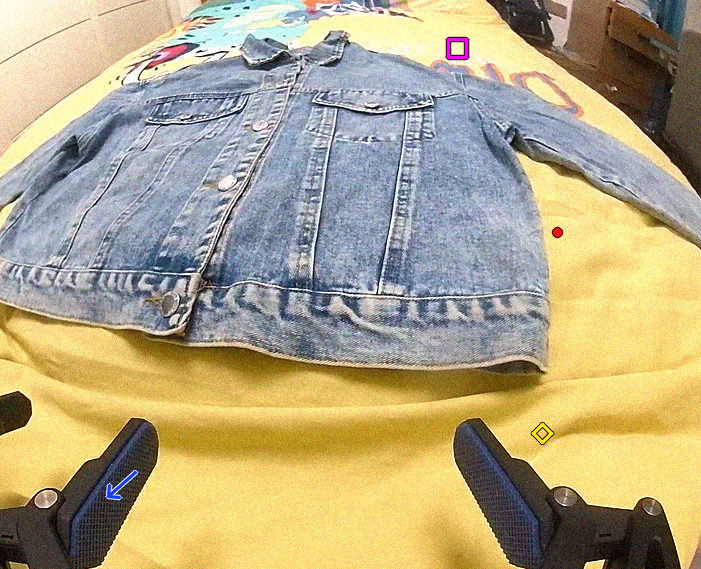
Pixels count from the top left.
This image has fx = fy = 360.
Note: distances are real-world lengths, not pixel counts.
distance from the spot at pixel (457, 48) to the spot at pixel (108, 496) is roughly 83.4 cm
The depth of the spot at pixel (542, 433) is 16.0 cm.
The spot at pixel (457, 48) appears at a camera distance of 60.9 cm.
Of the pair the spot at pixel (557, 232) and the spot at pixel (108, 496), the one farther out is the spot at pixel (557, 232).
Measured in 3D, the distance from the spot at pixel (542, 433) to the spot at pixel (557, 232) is 14.9 cm.
